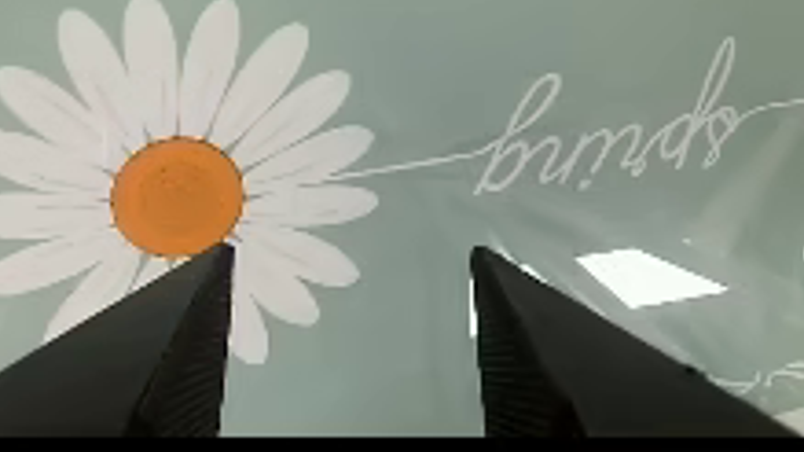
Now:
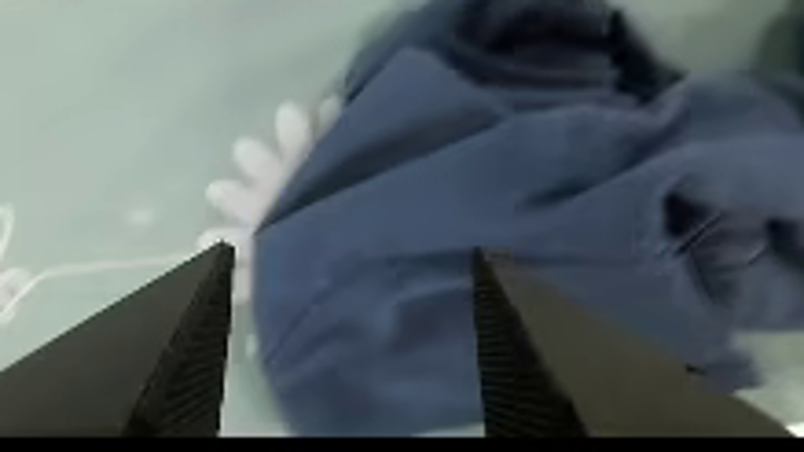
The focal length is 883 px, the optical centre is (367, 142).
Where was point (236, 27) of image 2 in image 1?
out of view
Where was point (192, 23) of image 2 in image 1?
out of view
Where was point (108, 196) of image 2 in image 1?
out of view
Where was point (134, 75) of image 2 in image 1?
out of view
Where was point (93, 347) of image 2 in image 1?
on the gripper
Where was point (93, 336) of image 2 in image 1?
on the gripper
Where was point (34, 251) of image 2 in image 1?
out of view
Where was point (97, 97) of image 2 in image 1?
out of view
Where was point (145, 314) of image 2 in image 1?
on the gripper
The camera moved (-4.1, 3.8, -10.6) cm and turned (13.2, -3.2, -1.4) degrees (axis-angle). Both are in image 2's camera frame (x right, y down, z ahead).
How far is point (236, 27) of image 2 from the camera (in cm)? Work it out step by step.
Match in image 1: out of view, so can't triangulate
Depth by eye ≈ 33.9 cm
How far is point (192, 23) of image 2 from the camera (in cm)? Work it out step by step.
Match in image 1: out of view, so can't triangulate
Depth by eye ≈ 33.5 cm
